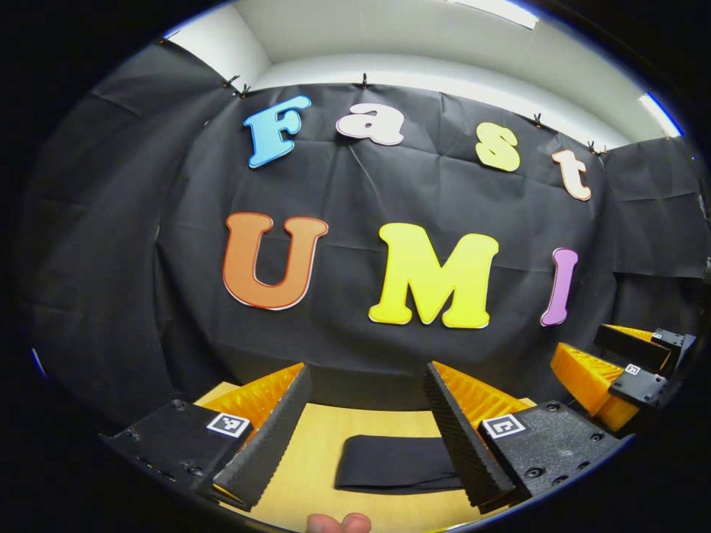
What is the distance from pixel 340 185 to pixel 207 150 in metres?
0.473

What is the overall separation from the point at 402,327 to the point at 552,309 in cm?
42.8

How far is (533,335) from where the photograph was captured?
1.594ft

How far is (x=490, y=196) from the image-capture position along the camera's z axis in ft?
1.705

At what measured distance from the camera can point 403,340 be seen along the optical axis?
1.658ft

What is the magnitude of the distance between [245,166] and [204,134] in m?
0.270

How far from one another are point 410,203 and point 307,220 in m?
0.243

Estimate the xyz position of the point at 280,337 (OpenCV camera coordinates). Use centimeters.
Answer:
(-18.4, 19.3, 52.8)

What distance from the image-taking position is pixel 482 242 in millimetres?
504

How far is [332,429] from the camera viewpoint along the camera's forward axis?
462 mm

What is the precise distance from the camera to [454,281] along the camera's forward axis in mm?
503

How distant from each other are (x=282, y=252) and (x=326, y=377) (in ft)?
1.178

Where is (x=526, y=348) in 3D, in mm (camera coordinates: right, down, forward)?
(462, 254, 487)

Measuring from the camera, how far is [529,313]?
1.543 ft

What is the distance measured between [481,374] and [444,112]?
2.792ft

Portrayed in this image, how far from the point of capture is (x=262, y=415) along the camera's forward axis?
0.067 metres

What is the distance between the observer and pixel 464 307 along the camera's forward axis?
0.500 metres

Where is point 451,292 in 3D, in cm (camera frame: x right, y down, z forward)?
(21.8, 6.8, 50.5)
